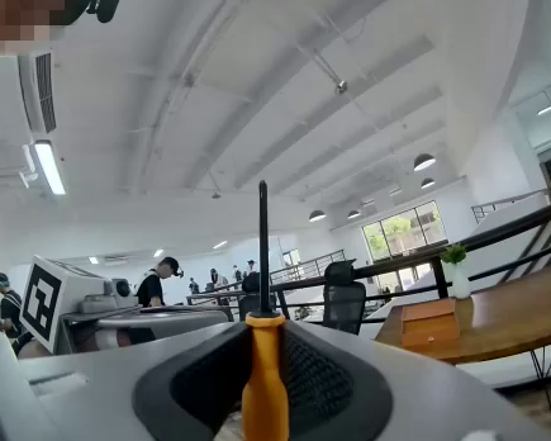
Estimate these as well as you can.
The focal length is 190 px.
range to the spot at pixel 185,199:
4.7 m
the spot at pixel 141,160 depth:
2.8 m
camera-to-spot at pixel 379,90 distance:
3.2 m
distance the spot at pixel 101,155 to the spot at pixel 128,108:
1.1 m
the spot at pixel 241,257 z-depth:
6.2 m
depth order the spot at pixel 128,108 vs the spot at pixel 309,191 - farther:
The spot at pixel 309,191
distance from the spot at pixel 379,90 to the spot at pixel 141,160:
4.6 m
